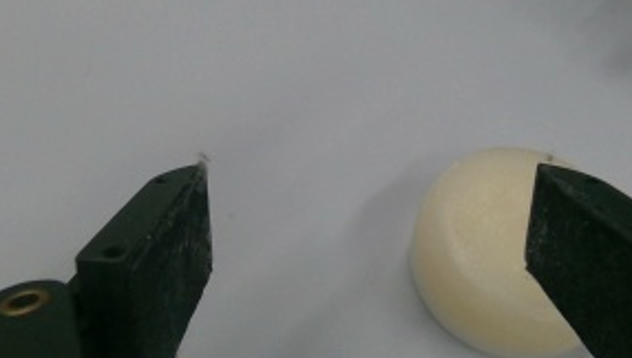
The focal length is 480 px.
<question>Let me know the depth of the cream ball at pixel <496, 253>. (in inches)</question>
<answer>5.5</answer>
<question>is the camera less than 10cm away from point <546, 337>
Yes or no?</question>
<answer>no</answer>
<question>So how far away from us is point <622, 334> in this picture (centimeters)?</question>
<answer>7.4</answer>
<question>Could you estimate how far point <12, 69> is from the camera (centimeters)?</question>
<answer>23.1</answer>
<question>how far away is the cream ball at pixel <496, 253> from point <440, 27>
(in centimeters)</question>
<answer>15.6</answer>
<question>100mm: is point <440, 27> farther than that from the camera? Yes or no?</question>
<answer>yes</answer>
